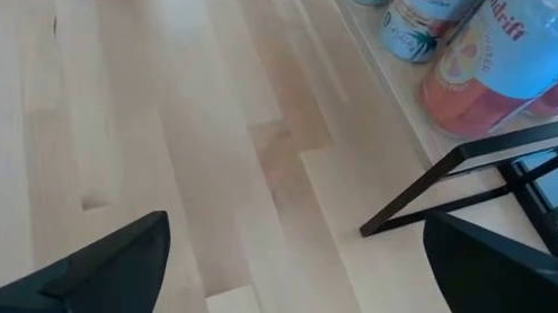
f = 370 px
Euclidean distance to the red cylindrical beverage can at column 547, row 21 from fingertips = 18.6 cm.
